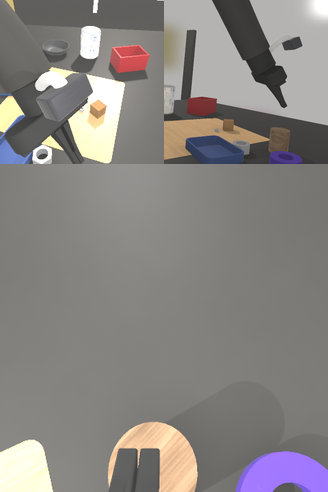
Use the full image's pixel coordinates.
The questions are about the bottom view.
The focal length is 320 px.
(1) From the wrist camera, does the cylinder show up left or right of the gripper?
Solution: right
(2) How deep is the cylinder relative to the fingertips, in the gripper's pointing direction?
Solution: 1.8 inches
